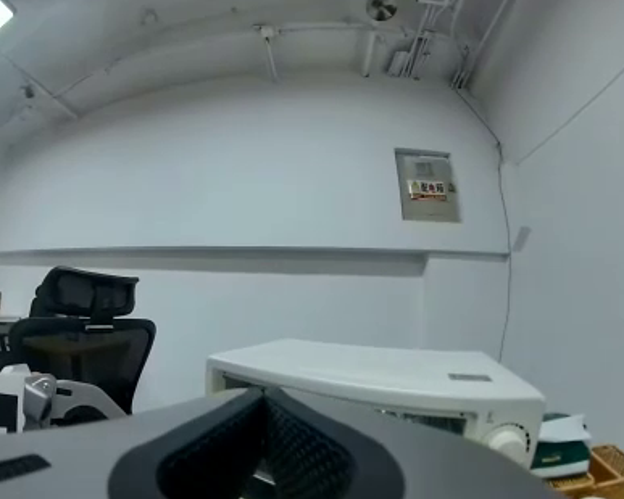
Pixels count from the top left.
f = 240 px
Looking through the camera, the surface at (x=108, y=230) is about one hundred fifty-nine centimetres away.
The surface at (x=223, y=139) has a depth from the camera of one hundred seventy-five centimetres.
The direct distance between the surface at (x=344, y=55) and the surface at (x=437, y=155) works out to one hundred fourteen centimetres.
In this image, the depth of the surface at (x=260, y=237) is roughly one hundred fifty-nine centimetres.
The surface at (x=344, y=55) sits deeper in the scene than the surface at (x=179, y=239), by twenty-six centimetres.
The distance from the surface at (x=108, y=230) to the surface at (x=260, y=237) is one hundred thirty-three centimetres.
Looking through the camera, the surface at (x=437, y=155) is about one hundred seventy-seven centimetres away.
